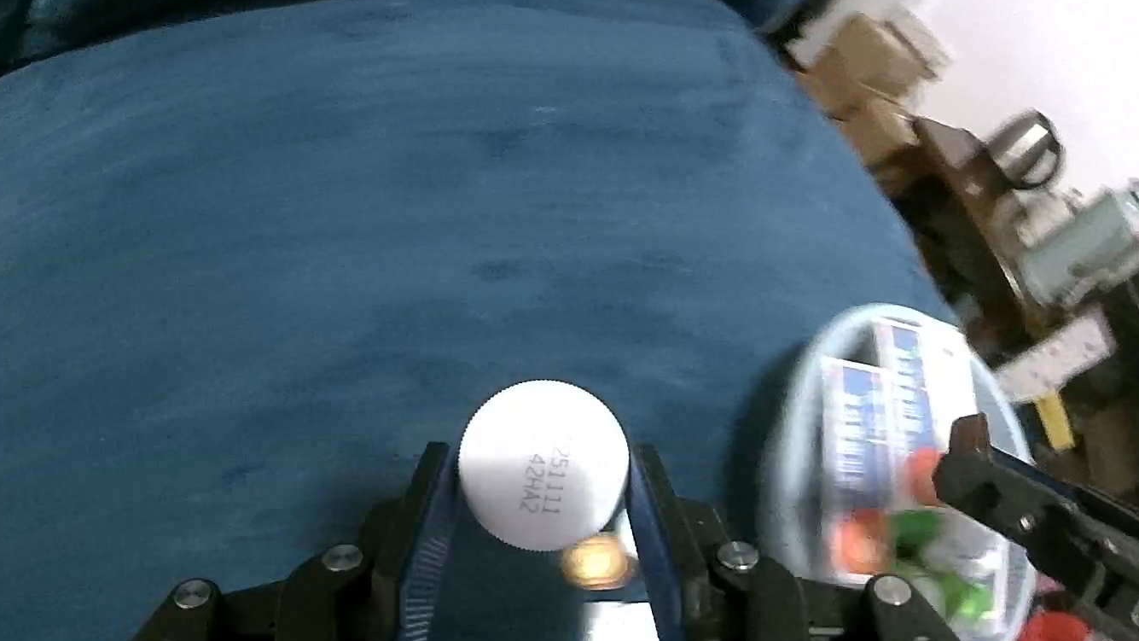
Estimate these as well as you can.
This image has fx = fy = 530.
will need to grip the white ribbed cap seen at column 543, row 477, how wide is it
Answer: It's about 3.5 centimetres across.
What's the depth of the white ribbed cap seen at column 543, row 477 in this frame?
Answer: Close to 10.3 centimetres.
